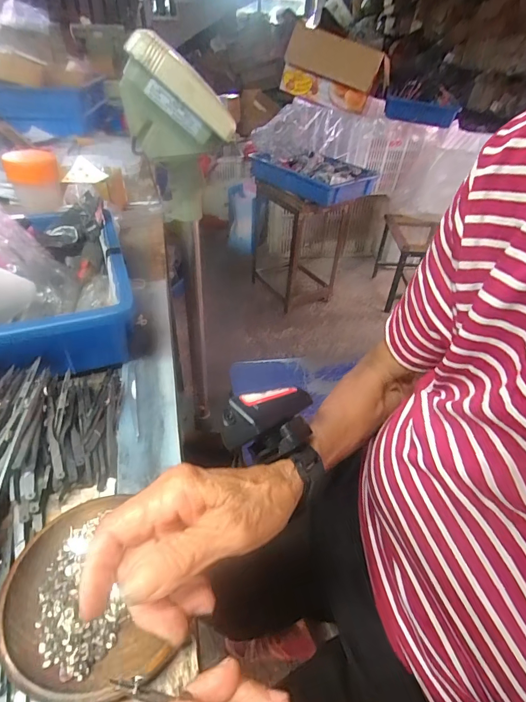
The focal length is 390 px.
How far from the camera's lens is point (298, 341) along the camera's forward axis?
1.513 m

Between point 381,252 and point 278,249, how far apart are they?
496mm

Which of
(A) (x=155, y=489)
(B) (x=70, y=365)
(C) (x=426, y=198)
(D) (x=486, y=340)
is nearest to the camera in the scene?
(A) (x=155, y=489)

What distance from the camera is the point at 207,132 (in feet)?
1.739

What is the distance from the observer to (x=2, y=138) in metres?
0.946

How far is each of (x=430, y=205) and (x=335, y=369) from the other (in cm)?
93.7

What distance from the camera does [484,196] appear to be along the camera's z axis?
0.754ft

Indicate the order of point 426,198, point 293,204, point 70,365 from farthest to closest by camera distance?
point 426,198, point 293,204, point 70,365

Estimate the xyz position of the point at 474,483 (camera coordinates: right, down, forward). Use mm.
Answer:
(125, 79, 230)

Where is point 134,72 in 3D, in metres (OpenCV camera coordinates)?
(-0.154, -0.334, 0.471)

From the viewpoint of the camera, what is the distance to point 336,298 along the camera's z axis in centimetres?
174.0

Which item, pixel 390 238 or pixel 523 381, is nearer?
pixel 523 381

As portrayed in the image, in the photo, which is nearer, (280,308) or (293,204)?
(293,204)

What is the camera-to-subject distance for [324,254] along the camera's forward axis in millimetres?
2044

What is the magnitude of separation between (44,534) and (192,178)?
1.894 feet

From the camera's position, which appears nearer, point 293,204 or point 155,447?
point 155,447

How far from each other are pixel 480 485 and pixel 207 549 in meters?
0.161

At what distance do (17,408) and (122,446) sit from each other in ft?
0.284

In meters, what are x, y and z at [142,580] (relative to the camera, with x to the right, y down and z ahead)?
(-0.056, 0.107, 0.178)

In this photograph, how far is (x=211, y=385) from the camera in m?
1.315

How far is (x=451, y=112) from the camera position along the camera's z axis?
1452 mm

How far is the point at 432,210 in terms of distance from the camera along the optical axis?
165.9cm

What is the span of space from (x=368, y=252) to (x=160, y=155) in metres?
1.588
